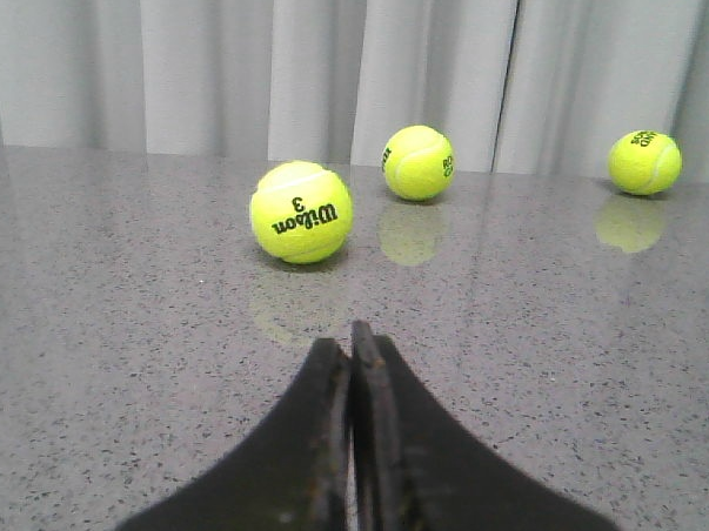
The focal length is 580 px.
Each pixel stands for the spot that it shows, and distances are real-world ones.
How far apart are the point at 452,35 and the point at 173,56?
29.9 cm

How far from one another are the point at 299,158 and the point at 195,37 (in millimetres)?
167

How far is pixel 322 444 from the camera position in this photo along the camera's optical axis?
3.08 inches

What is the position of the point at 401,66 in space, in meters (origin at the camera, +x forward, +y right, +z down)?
(0.615, 0.051, -0.214)

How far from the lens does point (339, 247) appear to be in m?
0.394

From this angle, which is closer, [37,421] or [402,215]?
[37,421]

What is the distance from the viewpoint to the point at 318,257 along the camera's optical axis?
385 mm

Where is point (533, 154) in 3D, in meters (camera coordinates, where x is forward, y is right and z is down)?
(0.659, 0.204, -0.127)

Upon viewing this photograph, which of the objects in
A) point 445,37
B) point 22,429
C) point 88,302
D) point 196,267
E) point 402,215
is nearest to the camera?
point 22,429

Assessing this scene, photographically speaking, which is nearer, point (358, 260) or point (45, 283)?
point (45, 283)

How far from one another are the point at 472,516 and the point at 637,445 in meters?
0.218

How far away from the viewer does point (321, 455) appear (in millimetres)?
75

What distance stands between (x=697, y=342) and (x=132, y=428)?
0.294m

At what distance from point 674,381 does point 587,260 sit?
152 mm

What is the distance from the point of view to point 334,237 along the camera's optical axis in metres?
0.377

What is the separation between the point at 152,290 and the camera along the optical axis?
354 millimetres

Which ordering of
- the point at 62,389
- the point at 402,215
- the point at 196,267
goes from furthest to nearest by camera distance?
1. the point at 402,215
2. the point at 196,267
3. the point at 62,389

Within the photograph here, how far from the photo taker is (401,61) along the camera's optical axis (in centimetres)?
61.3

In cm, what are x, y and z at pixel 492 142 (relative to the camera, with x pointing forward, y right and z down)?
(65.3, 15.6, -14.0)

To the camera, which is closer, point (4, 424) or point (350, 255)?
point (4, 424)

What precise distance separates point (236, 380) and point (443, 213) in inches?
11.68

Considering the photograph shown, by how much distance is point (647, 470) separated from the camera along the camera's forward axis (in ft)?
0.764

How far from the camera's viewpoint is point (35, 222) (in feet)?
1.487
